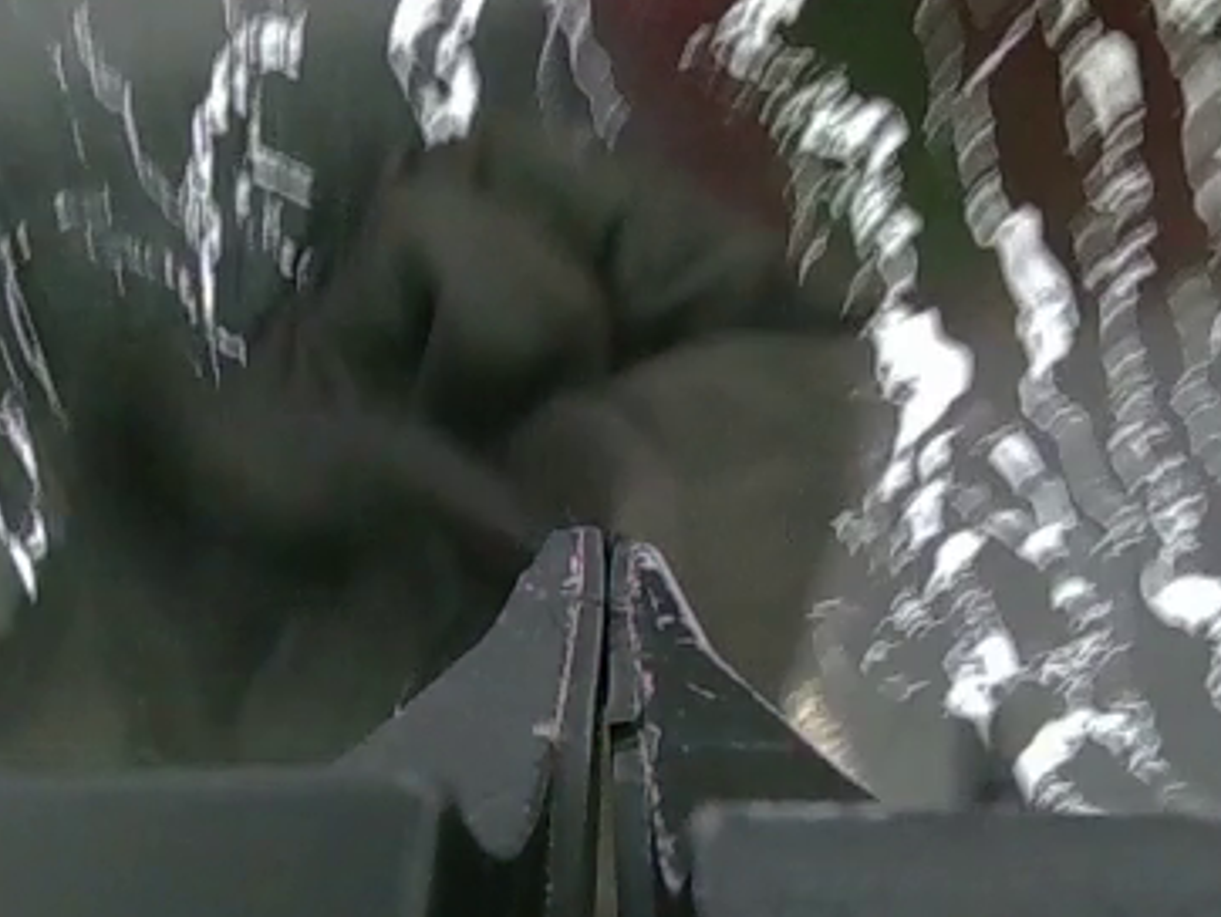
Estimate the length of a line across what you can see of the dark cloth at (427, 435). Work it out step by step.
Actual size ~ 23.4 cm
Edge pixels: (76, 486), (864, 372)
Apparent size = sqrt((864 - 76)**2 + (486 - 372)**2) = 796 px
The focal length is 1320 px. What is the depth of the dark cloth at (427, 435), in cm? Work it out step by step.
Distance = focal length * actual size / apparent size = 1320 * 23.4 / 796 = 38.8 cm
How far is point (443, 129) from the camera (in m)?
0.373
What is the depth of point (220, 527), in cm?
35.0
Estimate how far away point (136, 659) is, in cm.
34.2
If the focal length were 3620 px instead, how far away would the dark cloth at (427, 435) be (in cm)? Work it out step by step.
Distance = focal length * actual size / apparent size = 3620 * 23.4 / 796 = 106.4 cm
